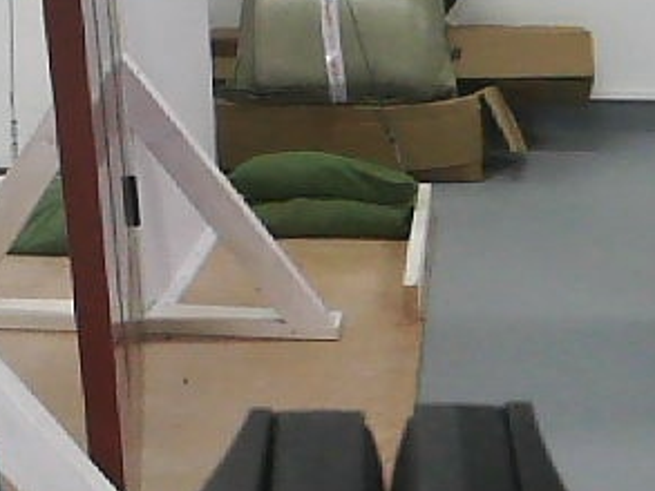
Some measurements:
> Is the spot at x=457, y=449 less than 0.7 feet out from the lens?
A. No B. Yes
B
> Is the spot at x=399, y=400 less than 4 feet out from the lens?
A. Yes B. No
B
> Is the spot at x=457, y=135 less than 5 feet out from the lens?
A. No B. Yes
A
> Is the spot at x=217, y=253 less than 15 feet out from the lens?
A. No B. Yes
B
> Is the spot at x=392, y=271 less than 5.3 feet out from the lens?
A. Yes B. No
B
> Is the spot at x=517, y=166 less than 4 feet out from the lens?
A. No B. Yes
A
